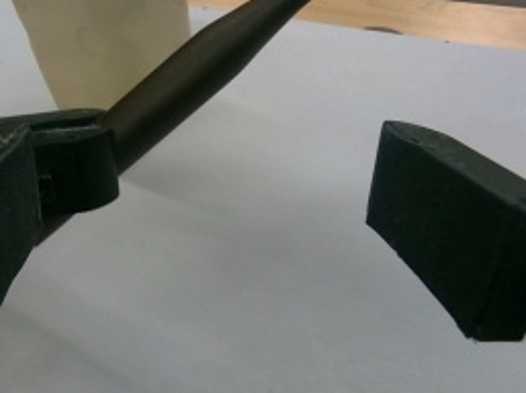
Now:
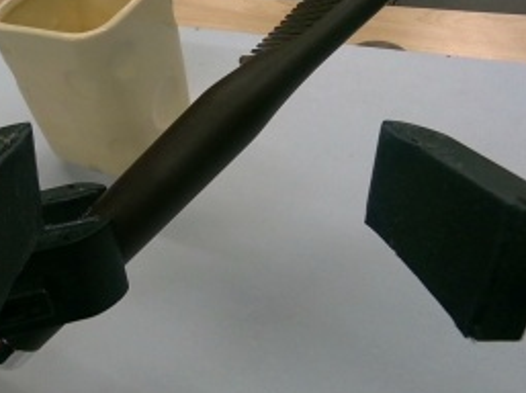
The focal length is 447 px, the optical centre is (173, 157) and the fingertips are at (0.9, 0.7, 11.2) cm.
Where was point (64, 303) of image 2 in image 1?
[66, 195]
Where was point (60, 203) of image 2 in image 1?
[66, 120]
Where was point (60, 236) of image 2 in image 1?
[66, 136]
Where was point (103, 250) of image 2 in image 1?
[101, 155]
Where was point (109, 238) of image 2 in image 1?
[107, 146]
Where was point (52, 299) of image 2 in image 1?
[55, 188]
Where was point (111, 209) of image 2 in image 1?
[110, 123]
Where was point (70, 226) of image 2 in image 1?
[75, 130]
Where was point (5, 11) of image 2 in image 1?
out of view
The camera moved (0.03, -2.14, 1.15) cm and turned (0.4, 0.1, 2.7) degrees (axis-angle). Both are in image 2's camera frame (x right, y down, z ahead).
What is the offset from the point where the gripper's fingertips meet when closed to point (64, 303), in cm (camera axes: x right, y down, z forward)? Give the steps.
Match in image 1: (66, 195)
Lens distortion: small
With the camera's turn undone = (66, 195) rotated by (-0.4, -0.1, -2.7) degrees = (67, 203)
Parallax in y = 203 - 303 = -100 px
Pixels from centre = 203 - 157 = 46 px
Depth = (focal length * move down - pixels from centre * move ahead) / parallax = (447 * (-2.14) - 46 * 1.15) / (-100) = (-956.58 - 52.9) / (-100) = -1009.48 / (-100) = 10.1 cm
Right of the camera = (x - centre x) * depth / focal length = (64 - 173) * 10.1 / 447 = -2.5 cm
Down from the camera = (y - centre y) * depth / focal length = (303 - 157) * 10.1 / 447 = 3.3 cm
From the fingertips = (right, down, depth) - fingertips = (-2.5, 3.3, 10.1) - (0.9, 0.7, 11.2) = (-3.4, 2.6, -1.1) cm
Between the fingers? no
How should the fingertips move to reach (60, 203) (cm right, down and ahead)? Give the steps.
Match in image 1: (66, 120)
Lens distortion: small
With the camera's turn undone = (66, 120) rotated by (-0.4, -0.1, -2.7) degrees = (64, 128)
Parallax in y = 128 - 203 = -75 px
Pixels from centre = 128 - 157 = -29 px
Depth = (focal length * move down - pixels from centre * move ahead) / parallax = (447 * (-2.14) - (-29) * 1.15) / (-75) = (-956.58 - (-33.35)) / (-75) = -923.23 / (-75) = 12.3 cm
Right of the camera = (x - centre x) * depth / focal length = (60 - 173) * 12.3 / 447 = -3.1 cm
Down from the camera = (y - centre y) * depth / focal length = (203 - 157) * 12.3 / 447 = 1.3 cm
From the fingertips = (right, down, depth) - fingertips = (-3.1, 1.3, 12.3) - (0.9, 0.7, 11.2) = (-4.0, 0.6, 1.1) cm
Between the fingers? maybe
